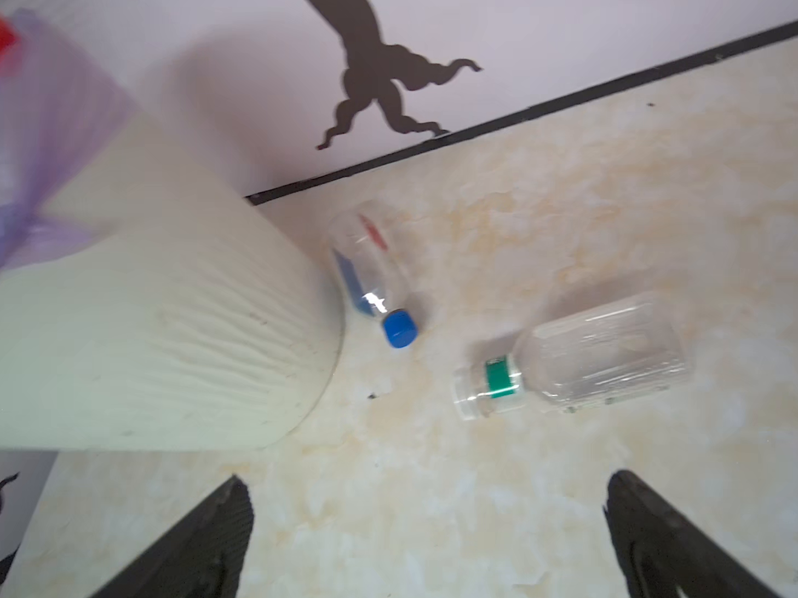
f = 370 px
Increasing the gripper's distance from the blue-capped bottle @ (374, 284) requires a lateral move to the right.
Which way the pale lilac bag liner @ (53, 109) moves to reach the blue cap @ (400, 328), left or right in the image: right.
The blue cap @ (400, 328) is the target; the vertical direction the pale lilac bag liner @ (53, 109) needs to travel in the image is down.
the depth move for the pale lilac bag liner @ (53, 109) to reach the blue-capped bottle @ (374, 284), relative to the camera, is farther
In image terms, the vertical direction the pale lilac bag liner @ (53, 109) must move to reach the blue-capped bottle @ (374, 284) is down.
